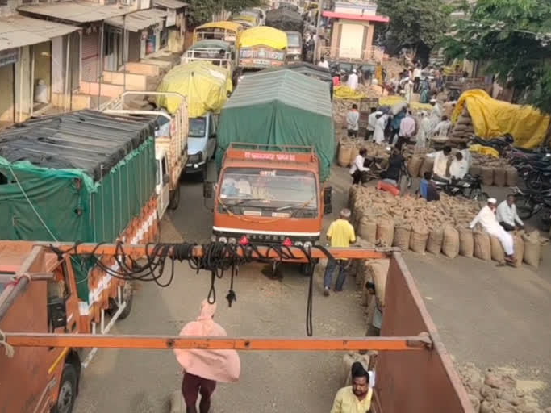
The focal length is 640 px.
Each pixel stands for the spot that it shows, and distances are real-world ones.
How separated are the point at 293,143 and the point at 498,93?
2034 centimetres

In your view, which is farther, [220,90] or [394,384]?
[220,90]

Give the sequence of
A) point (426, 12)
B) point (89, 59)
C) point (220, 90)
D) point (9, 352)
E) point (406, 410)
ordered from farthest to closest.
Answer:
point (426, 12), point (89, 59), point (220, 90), point (406, 410), point (9, 352)

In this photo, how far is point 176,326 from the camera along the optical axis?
9026mm

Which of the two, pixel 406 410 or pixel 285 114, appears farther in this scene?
pixel 285 114

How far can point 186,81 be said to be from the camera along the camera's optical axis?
57.9ft

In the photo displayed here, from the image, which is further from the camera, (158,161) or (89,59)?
(89,59)

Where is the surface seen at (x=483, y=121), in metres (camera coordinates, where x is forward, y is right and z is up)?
(21.50, 6.97, 2.85)

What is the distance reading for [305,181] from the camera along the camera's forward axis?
10.4 meters

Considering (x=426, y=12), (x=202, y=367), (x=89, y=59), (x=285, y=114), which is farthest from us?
(x=426, y=12)

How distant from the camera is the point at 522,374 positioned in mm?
8435

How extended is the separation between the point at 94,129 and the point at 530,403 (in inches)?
275

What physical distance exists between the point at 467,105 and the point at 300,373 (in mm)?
16223

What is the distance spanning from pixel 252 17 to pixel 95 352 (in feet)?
137

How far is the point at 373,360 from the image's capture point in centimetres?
668

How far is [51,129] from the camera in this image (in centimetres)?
908

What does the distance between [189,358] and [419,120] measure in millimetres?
17863

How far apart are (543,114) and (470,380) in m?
13.2

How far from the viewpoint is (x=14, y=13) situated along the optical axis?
56.6 feet

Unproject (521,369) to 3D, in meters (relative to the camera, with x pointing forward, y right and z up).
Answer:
(8.58, 3.29, -2.17)

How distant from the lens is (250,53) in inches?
1095

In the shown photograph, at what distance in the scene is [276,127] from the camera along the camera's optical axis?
12.0 meters

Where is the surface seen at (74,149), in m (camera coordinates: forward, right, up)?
(8.23, -2.60, 0.74)
